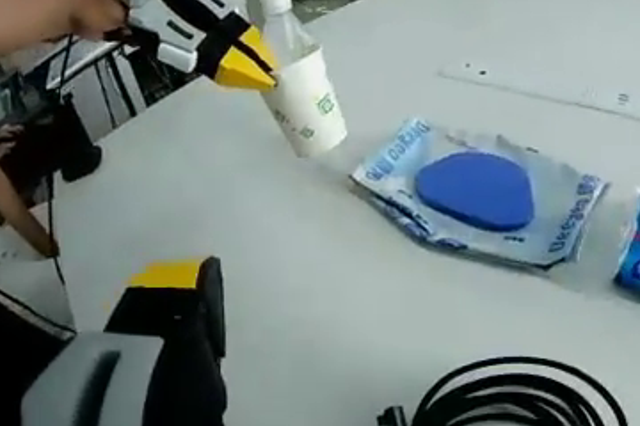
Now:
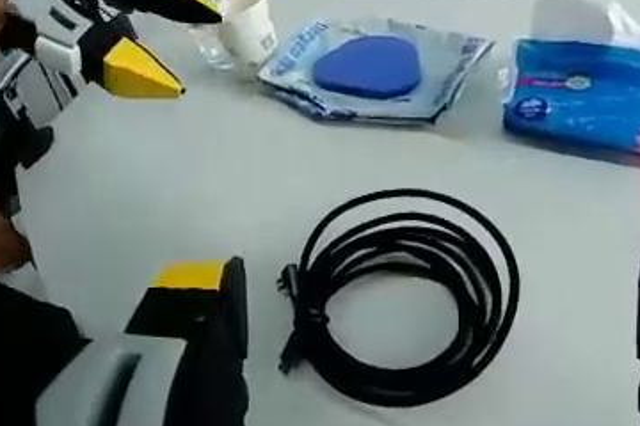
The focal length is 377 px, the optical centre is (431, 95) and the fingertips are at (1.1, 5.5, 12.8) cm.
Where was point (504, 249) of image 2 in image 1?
[619, 419]
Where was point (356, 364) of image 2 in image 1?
out of view
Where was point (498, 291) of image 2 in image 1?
out of view
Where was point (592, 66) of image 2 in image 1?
out of view
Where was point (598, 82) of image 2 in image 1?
out of view
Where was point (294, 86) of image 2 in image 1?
[394, 197]
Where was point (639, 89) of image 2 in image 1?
out of view
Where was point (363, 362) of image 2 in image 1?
out of view
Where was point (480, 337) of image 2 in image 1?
out of view
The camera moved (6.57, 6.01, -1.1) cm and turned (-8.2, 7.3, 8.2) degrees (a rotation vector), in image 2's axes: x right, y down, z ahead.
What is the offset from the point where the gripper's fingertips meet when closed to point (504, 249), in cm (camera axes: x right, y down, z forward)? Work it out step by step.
Match in image 1: (619, 419)
Lens distortion: too large to triangulate
Estimated depth ≈ 18.6 cm
Right of the camera ≈ 3.9 cm
Down from the camera ≈ 8.2 cm
Offset = (right, down, depth) − fingertips = (3.9, 8.2, 18.6) − (1.1, 5.5, 12.8) = (2.8, 2.7, 5.8) cm
Would closing now pinch that exact spot? no
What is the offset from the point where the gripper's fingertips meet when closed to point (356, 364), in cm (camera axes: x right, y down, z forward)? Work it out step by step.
Match in image 1: out of view, so can't triangulate
Estimated depth ≈ 15.0 cm
Right of the camera ≈ -3.7 cm
Down from the camera ≈ 13.4 cm
Offset = (right, down, depth) − fingertips = (-3.7, 13.4, 15.0) − (1.1, 5.5, 12.8) = (-4.8, 7.9, 2.2) cm
Would closing now pinch that exact spot? no
